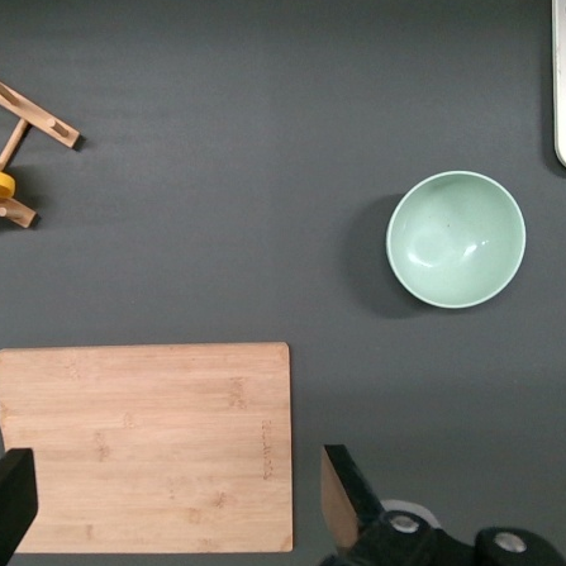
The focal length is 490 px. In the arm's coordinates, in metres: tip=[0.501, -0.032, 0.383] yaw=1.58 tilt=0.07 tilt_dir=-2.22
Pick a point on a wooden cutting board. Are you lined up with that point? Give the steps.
Wooden cutting board: at (161, 445)
Going straight down, the gripper lands at: (221, 332)
Offset right in the picture ≈ -0.069 m
Offset up in the picture ≈ -0.126 m
Picture right, in the arm's axes = (cos(yaw), sin(yaw)) = (cos(1.58), sin(1.58)) = (-0.009, 1.000)
Picture up, in the arm's axes = (-sin(yaw), cos(yaw)) = (-1.000, -0.009)
Move = offset right × picture right + offset up × picture up = -0.069 × (-0.009, 1.000) + (-0.126) × (-1.000, -0.009) = (0.127, -0.068) m
New position = tip + move = (0.501, -0.032) + (0.127, -0.068) = (0.628, -0.100) m
Distance to move = √(0.127² + (-0.068)²) = 0.144 m
Lined up (within 0.02 m)? 0.144 ≥ 0.02, so no
